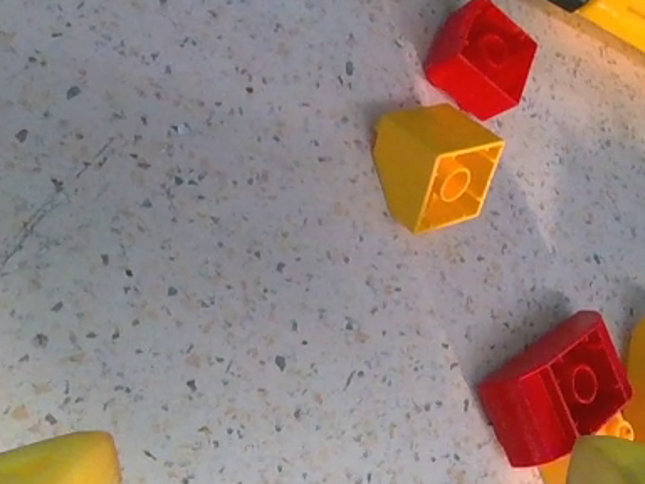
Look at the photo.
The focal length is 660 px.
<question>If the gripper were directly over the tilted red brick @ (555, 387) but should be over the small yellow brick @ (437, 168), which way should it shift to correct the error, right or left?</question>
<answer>left</answer>
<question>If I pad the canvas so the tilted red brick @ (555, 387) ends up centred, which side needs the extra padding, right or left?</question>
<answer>right</answer>
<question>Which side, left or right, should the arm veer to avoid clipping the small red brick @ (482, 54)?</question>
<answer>left</answer>
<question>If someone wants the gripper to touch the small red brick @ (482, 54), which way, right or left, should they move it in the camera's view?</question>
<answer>right</answer>
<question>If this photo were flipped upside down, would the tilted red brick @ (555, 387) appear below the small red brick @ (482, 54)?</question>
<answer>no</answer>
